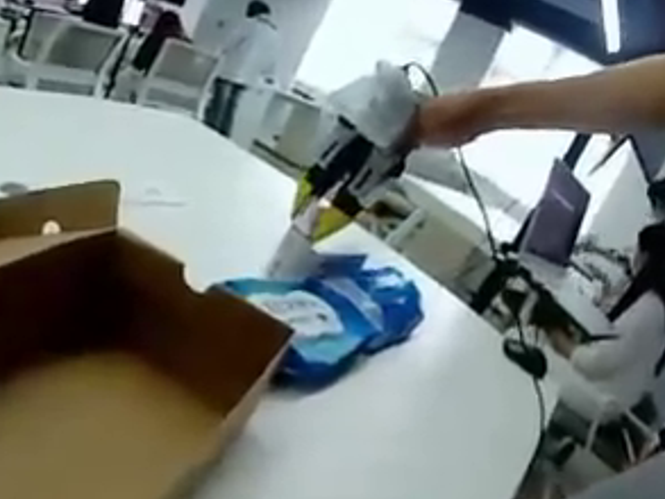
Question: Need the closer of the surface at (475,218) and the surface at (464,73) to the camera. Tell me briefly.
Answer: Pretty sure it's the surface at (475,218).

Question: distance the surface at (527,423) and the surface at (475,218)
Tell me briefly.
Answer: Roughly 194.5 cm.

Question: From the camera, how far is the surface at (112,221)? Tell me briefly.
Answer: About 32.3 cm.

Question: Is the surface at (250,434) located more distant from the camera compared to the surface at (527,423)? (yes/no)
Answer: No

Question: Range to the surface at (439,3)? Tell me briefly.
Answer: Roughly 495.5 cm from the viewpoint.

